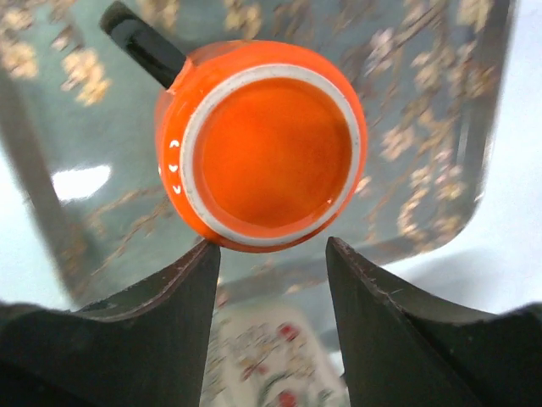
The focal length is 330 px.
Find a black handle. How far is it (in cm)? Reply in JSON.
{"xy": [158, 57], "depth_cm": 11.2}
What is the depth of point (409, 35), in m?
0.211
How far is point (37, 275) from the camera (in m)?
0.201
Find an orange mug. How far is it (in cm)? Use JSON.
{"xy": [262, 129], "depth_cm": 12.2}
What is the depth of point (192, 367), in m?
0.101
